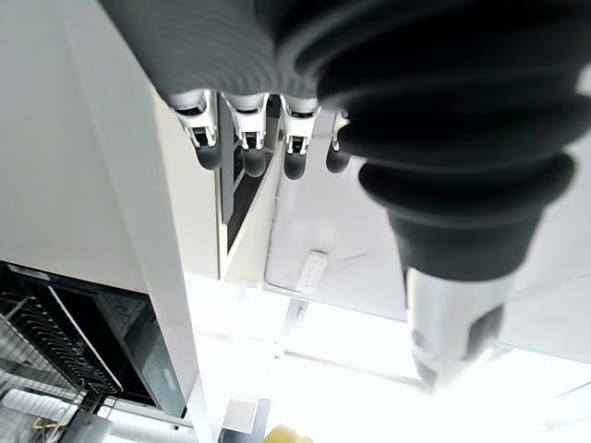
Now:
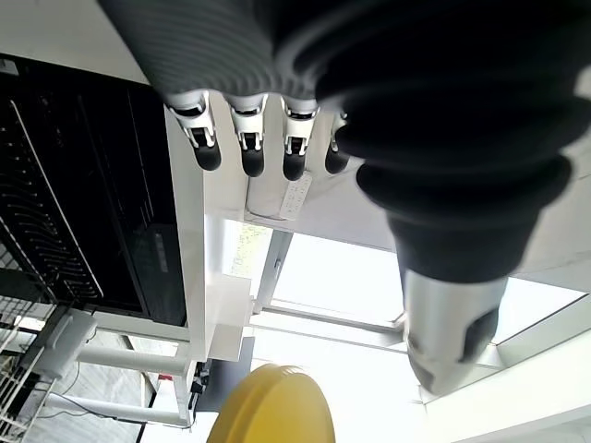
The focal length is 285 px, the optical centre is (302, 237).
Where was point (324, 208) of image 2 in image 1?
[341, 283]
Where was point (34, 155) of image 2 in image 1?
[62, 310]
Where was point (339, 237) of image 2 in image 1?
[357, 309]
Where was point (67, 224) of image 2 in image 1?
[90, 349]
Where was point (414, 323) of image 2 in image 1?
on the gripper
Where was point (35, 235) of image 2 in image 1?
[64, 352]
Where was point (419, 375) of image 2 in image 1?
on the gripper
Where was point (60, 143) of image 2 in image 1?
[82, 307]
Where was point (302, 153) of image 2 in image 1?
on the gripper
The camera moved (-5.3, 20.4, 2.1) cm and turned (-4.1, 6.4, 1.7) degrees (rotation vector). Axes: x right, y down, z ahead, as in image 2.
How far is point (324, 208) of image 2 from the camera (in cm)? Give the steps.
Same point in image 1: (341, 283)
Lens distortion: small
With the camera's turn undone = (341, 283) rotated by (4.1, -6.4, -1.7) degrees = (310, 261)
Shift in y = 261 - 208 = 53 px
Pixels from centre = 261 - 237 = 24 px
Depth = (focal length * move down - pixels from centre * move ahead) / shift = (285 * 20.4 - 24 * 2.1) / 53 = (5814 - 50.4) / 53 = 5763.6 / 53 = 108.7 cm
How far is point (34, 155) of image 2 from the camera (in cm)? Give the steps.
Same point in image 1: (62, 310)
Lens distortion: small
With the camera's turn undone = (62, 310) rotated by (4.1, -6.4, -1.7) degrees = (9, 303)
Shift in y = 303 - 155 = 148 px
Pixels from centre = 303 - 237 = 66 px
Depth = (focal length * move down - pixels from centre * move ahead) / shift = (285 * 20.4 - 66 * 2.1) / 148 = (5814 - 138.6) / 148 = 5675.4 / 148 = 38.3 cm
